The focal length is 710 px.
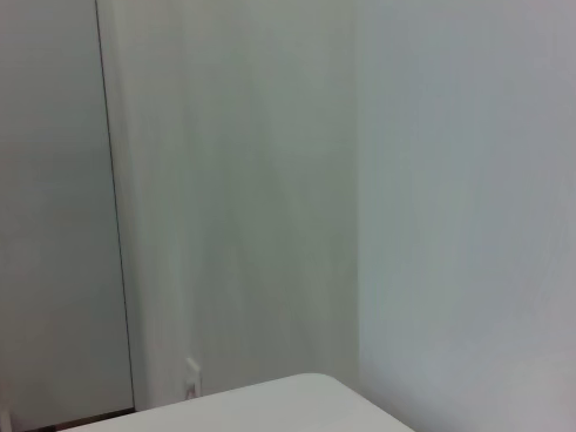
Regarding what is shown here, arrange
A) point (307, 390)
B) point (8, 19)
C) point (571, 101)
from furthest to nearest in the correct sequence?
point (8, 19)
point (307, 390)
point (571, 101)

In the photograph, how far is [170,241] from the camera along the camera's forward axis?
4.610ft

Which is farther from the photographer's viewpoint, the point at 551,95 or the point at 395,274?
the point at 395,274

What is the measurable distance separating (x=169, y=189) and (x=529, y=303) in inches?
36.01

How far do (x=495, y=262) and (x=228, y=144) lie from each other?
23.09 inches

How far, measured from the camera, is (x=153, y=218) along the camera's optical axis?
148.7 centimetres

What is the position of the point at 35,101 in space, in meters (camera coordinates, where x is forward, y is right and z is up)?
(1.630, -0.573, 0.260)

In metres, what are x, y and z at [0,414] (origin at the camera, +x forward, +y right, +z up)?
(1.723, -0.694, -0.481)

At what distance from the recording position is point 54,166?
1.671 metres

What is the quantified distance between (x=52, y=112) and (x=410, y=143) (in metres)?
1.181

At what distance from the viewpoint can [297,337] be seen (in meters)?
0.967

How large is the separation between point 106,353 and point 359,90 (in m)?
1.281

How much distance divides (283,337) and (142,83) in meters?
0.664

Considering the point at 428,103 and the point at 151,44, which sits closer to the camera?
the point at 428,103

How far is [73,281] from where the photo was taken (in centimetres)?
173.8

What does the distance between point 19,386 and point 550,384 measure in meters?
1.494

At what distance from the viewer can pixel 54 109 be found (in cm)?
164.9

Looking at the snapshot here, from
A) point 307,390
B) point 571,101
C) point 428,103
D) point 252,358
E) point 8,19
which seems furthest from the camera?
point 8,19

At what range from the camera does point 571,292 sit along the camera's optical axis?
0.528 meters

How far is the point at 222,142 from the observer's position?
1.119m

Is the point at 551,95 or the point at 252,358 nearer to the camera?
the point at 551,95

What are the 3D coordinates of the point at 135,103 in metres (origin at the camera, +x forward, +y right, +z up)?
(1.476, -0.315, 0.232)

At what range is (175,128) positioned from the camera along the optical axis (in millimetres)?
1293
